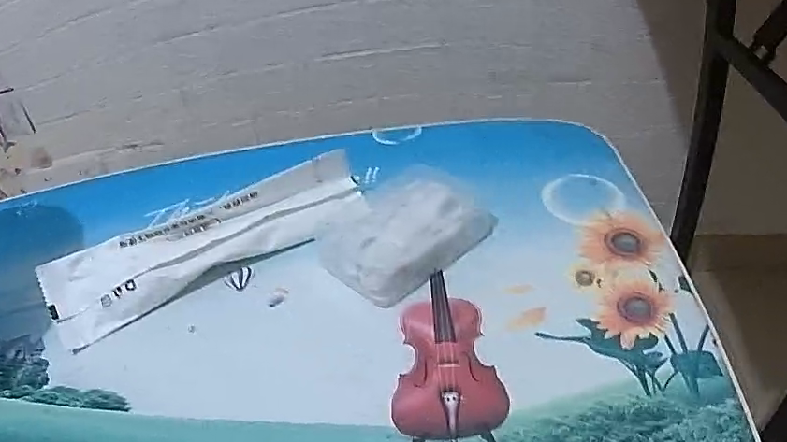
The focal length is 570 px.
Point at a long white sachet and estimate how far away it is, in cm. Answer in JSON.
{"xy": [204, 244], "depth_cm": 30.0}
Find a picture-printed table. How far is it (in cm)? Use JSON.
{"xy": [308, 407], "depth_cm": 23.1}
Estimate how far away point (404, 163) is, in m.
0.354
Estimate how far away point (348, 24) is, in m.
0.724
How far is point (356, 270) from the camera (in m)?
0.270
